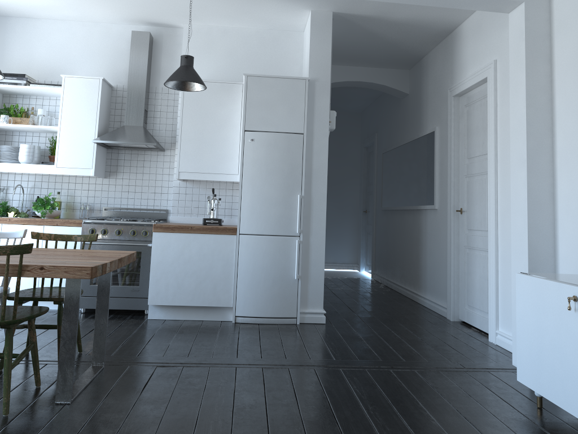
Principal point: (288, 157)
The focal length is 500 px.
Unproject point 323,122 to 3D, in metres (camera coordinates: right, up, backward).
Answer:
(0.35, 0.35, -4.96)

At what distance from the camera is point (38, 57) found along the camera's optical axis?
5571mm

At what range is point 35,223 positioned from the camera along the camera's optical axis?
16.0ft

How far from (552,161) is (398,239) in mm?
3735

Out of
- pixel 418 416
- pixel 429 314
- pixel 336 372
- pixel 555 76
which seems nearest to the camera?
pixel 418 416

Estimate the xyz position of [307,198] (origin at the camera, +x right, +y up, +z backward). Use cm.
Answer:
(19, -40, -487)

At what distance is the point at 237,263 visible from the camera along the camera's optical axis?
15.3 feet

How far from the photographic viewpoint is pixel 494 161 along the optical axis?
4366 mm

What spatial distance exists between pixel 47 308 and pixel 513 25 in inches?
147

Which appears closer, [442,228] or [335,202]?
[442,228]

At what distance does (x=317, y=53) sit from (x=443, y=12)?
1.33 m

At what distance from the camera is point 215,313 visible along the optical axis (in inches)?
184

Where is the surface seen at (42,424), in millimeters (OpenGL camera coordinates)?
(-1154, -1249, -2328)

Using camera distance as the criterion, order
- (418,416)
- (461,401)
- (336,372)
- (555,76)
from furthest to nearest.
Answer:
1. (555,76)
2. (336,372)
3. (461,401)
4. (418,416)

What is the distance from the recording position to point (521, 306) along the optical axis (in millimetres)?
2871

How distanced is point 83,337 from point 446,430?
2791 mm

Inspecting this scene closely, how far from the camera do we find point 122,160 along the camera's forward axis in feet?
18.1

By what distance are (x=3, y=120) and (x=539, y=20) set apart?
5066 mm

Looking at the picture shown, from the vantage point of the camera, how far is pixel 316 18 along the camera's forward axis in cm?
508

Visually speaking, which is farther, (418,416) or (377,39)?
(377,39)

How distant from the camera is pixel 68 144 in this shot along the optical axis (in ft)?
16.8

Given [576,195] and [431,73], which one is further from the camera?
[431,73]

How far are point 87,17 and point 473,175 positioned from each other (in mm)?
4473
